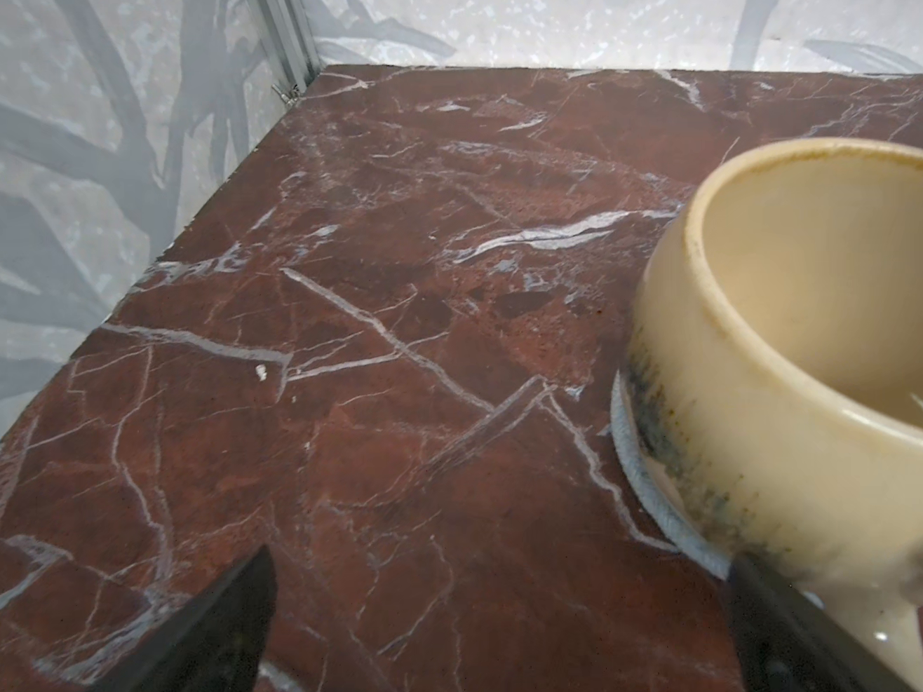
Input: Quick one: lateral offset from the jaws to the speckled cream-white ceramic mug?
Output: About 12 centimetres right, I think.
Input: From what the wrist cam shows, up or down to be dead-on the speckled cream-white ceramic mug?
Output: The gripper should go up.
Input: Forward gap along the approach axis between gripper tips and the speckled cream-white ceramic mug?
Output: Something like 6 centimetres.
